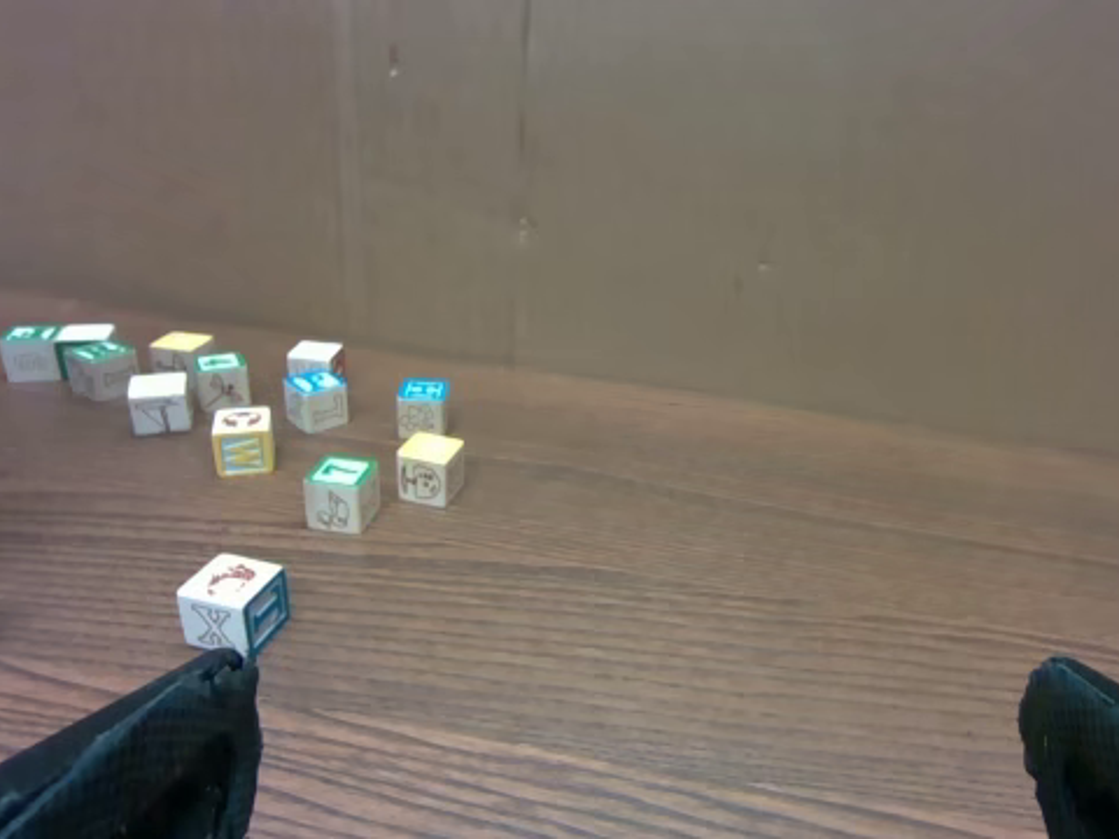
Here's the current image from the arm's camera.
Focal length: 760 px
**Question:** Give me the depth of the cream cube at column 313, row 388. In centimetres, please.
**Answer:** 49.7cm

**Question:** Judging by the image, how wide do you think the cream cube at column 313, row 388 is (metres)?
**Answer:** 0.039m

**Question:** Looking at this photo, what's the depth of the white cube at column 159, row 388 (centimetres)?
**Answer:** 47.1cm

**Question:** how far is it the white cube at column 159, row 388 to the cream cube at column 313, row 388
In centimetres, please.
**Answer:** 9.0cm

